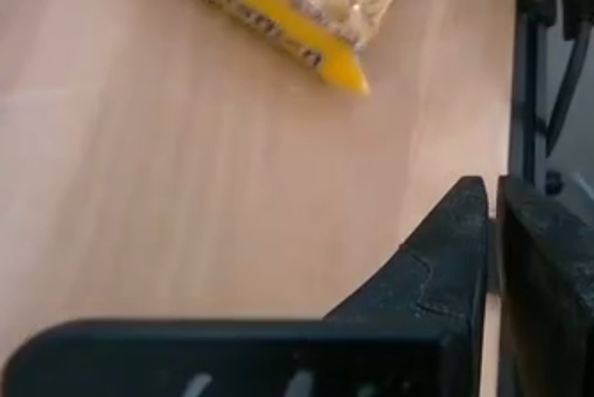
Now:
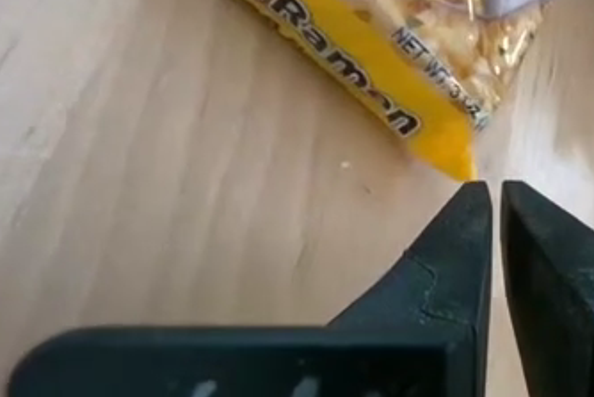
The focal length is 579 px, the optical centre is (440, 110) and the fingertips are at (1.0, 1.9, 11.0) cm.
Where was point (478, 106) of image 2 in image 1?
[356, 38]
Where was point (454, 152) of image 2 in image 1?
[348, 71]
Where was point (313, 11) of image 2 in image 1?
out of view
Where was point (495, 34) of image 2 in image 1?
out of view
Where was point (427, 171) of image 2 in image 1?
[337, 89]
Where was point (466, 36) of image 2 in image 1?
out of view
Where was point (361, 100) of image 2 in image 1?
[284, 47]
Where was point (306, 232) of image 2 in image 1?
[267, 153]
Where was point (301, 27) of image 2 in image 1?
[234, 4]
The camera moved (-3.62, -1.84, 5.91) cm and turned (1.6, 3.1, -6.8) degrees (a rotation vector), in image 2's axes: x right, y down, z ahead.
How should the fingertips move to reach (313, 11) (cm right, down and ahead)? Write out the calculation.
Same point in image 1: out of view, so can't triangulate
Depth by eye ≈ 10.4 cm
Right of the camera = (x - centre x) · depth / focal length = (313 - 440) · 10.4 / 579 = -2.3 cm
Down from the camera = (y - centre y) · depth / focal length = (11 - 110) · 10.4 / 579 = -1.8 cm
From the fingertips = (right, down, depth) - fingertips = (-2.3, -1.8, 10.4) - (1.0, 1.9, 11.0) = (-3.3, -3.7, -0.6) cm
Would closing now pinch that exact spot? no
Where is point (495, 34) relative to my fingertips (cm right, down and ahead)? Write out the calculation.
Same point in image 1: out of view, so can't triangulate
Depth by eye ≈ 11.5 cm
Right of the camera = (x - centre x) · depth / focal length = (495 - 440) · 11.5 / 579 = 1.1 cm
Down from the camera = (y - centre y) · depth / focal length = (34 - 110) · 11.5 / 579 = -1.5 cm
From the fingertips = (right, down, depth) - fingertips = (1.1, -1.5, 11.5) - (1.0, 1.9, 11.0) = (0.1, -3.4, 0.5) cm
Would closing now pinch that exact spot? no
